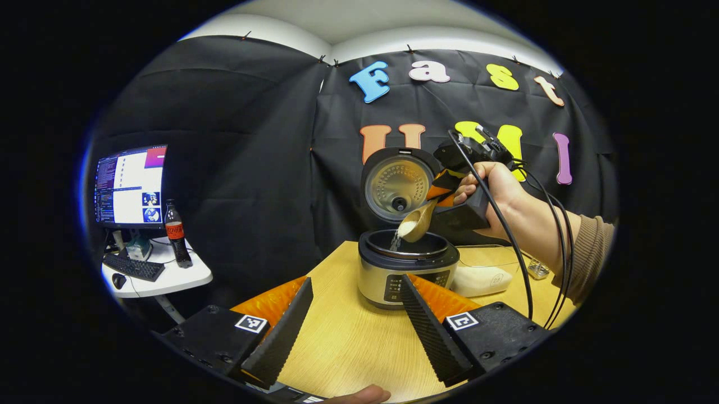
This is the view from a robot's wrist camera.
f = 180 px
### Along the viewing direction, how far away is the open silver-and-black rice cooker at (408, 268)?
26.0 centimeters

### What is the depth value of the point at (250, 302)?
8.2 centimeters

### the depth at the point at (385, 132)?
78.1 centimeters

### Guess how far the point at (309, 234) is from the lens.
93.3 centimeters

